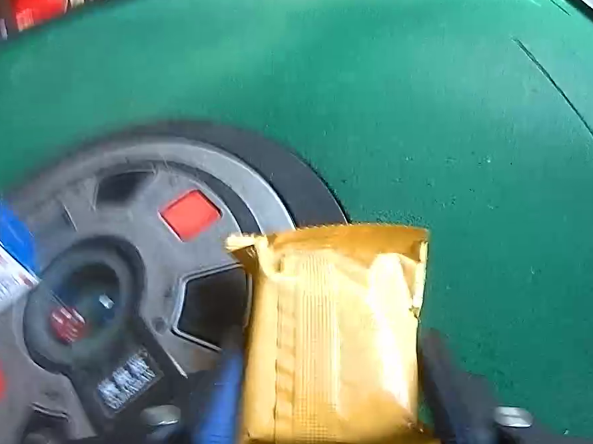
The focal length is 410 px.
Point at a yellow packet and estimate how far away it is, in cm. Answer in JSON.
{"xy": [329, 389], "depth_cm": 9.5}
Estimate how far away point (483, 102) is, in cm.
20.8
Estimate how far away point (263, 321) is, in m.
0.11
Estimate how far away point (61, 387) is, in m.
0.12
